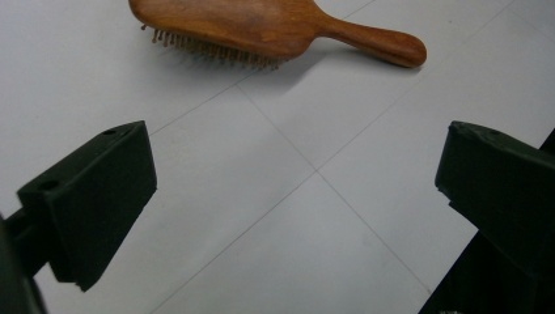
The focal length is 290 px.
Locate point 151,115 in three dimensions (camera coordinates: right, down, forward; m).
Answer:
(-0.090, -0.030, 0.202)

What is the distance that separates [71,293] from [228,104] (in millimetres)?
150

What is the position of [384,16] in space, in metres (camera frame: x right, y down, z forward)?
(0.104, -0.138, 0.276)

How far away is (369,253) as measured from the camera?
18.6 centimetres

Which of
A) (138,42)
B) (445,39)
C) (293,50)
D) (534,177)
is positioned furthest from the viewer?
(445,39)

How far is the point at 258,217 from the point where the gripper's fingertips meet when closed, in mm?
90

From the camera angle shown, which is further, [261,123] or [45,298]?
[261,123]

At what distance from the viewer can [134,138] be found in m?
0.078

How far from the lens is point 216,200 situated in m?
0.185

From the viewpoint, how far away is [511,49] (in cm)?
28.4

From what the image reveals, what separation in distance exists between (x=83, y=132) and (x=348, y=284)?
0.200 m

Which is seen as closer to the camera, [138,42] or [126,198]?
[126,198]

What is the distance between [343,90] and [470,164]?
166 mm

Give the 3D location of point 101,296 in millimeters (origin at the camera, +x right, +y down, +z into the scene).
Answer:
(-97, 76, 155)

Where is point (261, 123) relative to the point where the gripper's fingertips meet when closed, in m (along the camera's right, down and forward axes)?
(-0.017, -0.020, 0.104)

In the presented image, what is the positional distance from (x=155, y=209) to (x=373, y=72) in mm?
205

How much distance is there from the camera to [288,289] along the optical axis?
0.170 m

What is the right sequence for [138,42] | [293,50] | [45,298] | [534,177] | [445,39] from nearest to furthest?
[534,177]
[45,298]
[293,50]
[138,42]
[445,39]

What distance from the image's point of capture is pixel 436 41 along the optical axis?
0.273 metres

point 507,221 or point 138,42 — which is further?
point 138,42

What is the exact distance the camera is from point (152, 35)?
22.9 cm

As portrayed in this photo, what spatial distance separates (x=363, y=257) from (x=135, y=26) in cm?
24.7

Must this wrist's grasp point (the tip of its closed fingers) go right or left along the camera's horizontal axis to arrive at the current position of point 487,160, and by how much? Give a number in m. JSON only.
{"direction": "right", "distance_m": 0.050}

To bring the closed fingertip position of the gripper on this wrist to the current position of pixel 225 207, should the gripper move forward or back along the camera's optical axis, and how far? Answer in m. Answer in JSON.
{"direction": "forward", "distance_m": 0.077}

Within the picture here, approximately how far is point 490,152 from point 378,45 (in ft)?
0.617

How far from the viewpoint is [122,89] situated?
207 mm

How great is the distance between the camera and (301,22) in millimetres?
207
